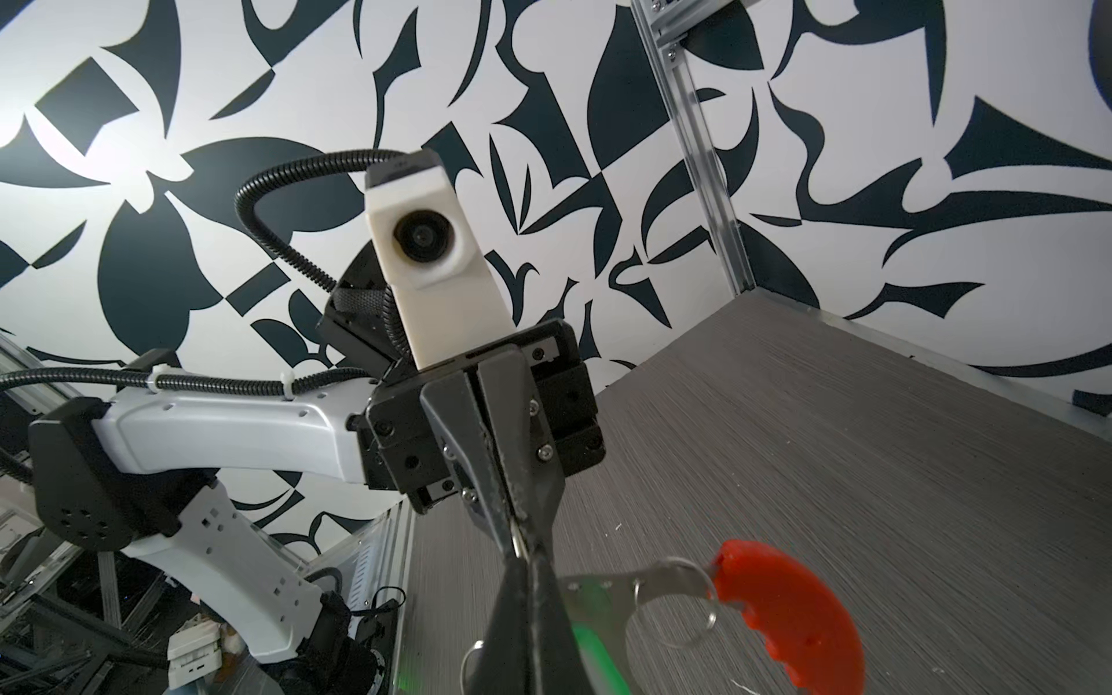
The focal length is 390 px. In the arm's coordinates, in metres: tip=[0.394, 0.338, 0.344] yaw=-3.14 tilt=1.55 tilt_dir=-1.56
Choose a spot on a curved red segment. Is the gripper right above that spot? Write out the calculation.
Curved red segment: pixel (801, 618)
Spot straight below the gripper: below the picture
Offset right in the picture ≈ 0.053 m
Offset up in the picture ≈ 0.005 m
Picture right, in the arm's axes = (cos(yaw), sin(yaw)) = (cos(-3.14), sin(-3.14)) = (-1.000, -0.002)
Picture up, in the arm's axes = (-sin(yaw), cos(yaw)) = (0.002, -1.000)
Move = offset right * picture right + offset up * picture up = 0.053 * (-1.000, -0.002) + 0.005 * (0.002, -1.000) = (-0.053, -0.005) m
New position = tip + move = (0.394, 0.338) + (-0.053, -0.005) = (0.341, 0.333) m
Length of the move = sqrt((-0.053)^2 + (-0.005)^2) = 0.053 m
Lined up (within 0.02 m)? 0.053 >= 0.02, so no
